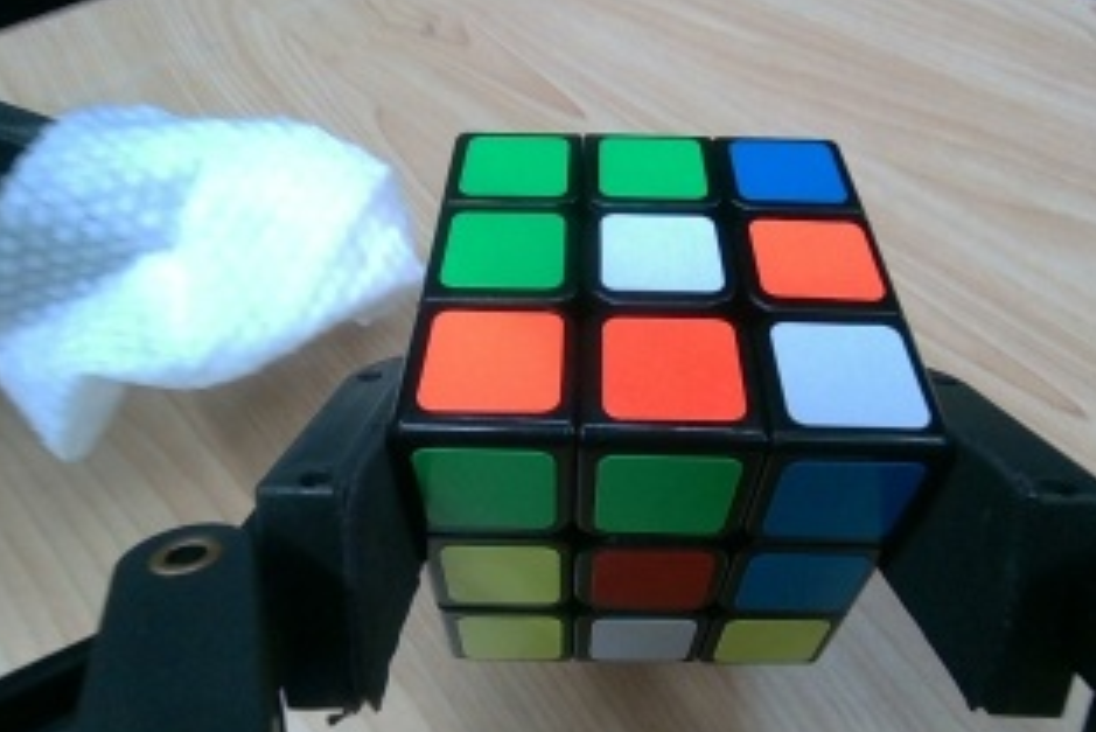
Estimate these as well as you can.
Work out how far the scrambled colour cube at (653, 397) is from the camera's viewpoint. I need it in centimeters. 7.0 centimeters
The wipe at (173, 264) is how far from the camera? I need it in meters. 0.124 meters
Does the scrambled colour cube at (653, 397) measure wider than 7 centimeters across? no
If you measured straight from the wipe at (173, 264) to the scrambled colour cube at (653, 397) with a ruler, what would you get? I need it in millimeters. 93 millimeters
